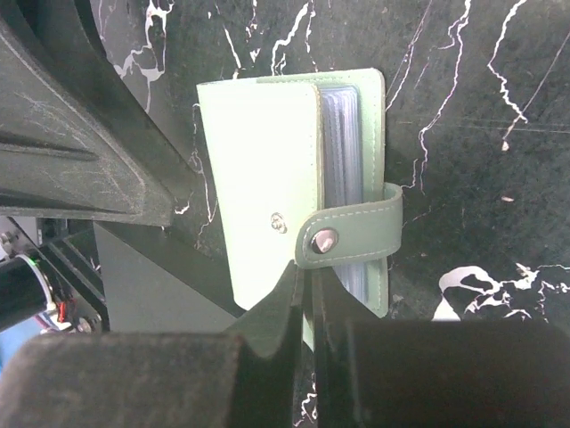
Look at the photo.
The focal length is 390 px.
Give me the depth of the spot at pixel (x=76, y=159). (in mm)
147 mm
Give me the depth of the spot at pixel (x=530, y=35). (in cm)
10.4 cm
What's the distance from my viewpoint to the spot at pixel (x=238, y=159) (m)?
0.154 m
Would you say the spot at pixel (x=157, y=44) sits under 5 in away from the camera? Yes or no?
No
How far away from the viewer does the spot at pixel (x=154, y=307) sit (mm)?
250 mm
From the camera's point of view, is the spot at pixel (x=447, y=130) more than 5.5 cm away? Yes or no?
Yes
